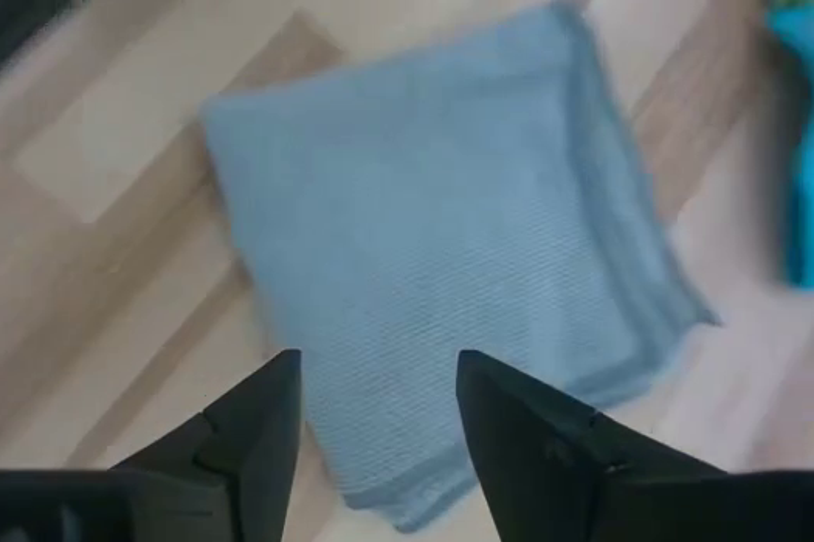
- distance camera to the nubby grey towel at (434, 185): 18.9 centimeters.
- jaw alignment to the nubby grey towel at (434, 185): Right: 2.8 centimeters; up: 2.3 centimeters.
